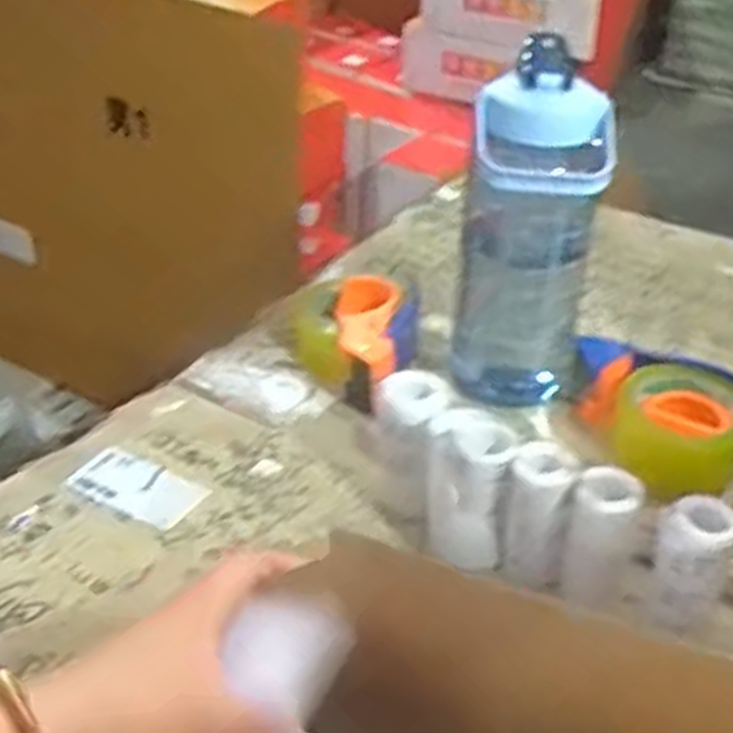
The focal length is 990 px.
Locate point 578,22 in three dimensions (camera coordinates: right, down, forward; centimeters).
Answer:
(33.6, -54.3, 156.1)

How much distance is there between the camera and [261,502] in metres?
0.754

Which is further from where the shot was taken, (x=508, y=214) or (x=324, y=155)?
(x=324, y=155)

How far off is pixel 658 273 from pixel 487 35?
2.467 feet

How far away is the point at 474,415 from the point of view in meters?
0.685

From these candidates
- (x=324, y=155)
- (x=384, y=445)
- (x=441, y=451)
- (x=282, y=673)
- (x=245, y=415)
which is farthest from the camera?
(x=324, y=155)

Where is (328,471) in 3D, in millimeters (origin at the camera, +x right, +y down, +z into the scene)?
(-31, 85, 799)

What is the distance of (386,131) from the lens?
1.577m

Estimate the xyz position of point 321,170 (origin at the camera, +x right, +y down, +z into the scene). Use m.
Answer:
(-0.056, -0.252, 1.292)

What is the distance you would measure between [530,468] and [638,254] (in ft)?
1.872

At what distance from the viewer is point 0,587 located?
69.5 centimetres

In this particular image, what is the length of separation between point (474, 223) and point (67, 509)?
39.1cm

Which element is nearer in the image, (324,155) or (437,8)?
(324,155)

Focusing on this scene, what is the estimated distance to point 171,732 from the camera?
403 millimetres

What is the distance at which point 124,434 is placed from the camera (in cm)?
83.9

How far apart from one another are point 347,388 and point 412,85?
1007mm

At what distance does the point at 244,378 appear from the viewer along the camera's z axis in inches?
35.00

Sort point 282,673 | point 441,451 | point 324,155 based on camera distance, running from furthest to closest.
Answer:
point 324,155, point 441,451, point 282,673

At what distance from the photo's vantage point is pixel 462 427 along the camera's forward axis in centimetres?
68.5

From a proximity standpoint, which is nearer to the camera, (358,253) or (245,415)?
(245,415)

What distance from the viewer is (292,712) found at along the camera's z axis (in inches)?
15.97

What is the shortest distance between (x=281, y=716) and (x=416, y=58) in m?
1.465

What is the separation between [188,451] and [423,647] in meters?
0.411
